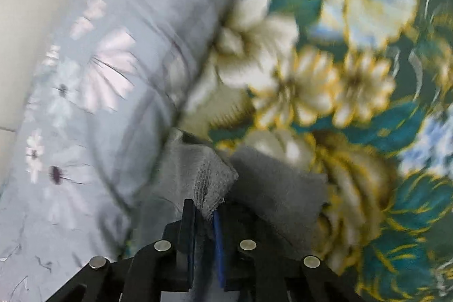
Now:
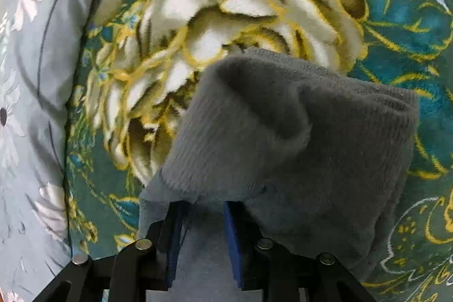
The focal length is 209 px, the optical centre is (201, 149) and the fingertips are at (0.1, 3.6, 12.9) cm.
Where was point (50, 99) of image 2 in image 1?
[124, 198]
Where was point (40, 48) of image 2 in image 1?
[121, 154]
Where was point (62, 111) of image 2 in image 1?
[133, 209]
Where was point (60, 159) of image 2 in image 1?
[121, 242]
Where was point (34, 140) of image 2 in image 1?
[101, 225]
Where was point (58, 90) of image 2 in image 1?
[133, 192]
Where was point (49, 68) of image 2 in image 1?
[127, 174]
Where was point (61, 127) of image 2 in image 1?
[130, 220]
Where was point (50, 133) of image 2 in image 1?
[118, 223]
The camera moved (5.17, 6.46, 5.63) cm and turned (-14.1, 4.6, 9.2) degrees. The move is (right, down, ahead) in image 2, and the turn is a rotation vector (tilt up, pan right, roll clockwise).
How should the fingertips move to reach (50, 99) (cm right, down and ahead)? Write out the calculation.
Same point in image 1: (124, 198)
Lens distortion: too large to triangulate
Depth by eye ≈ 16.1 cm
Right of the camera ≈ -14.9 cm
Down from the camera ≈ -4.9 cm
Offset = (right, down, depth) - fingertips = (-14.9, -4.9, 16.1) - (0.1, 3.6, 12.9) = (-15.0, -8.5, 3.2) cm
Would closing now pinch that exact spot? no
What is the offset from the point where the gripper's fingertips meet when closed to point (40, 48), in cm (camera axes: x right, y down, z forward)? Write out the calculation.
Same point in image 1: (121, 154)
Lens distortion: too large to triangulate
Depth by eye ≈ 13.7 cm
Right of the camera ≈ -15.4 cm
Down from the camera ≈ -9.6 cm
Offset = (right, down, depth) - fingertips = (-15.4, -9.6, 13.7) - (0.1, 3.6, 12.9) = (-15.5, -13.2, 0.8) cm
Would closing now pinch that exact spot? no
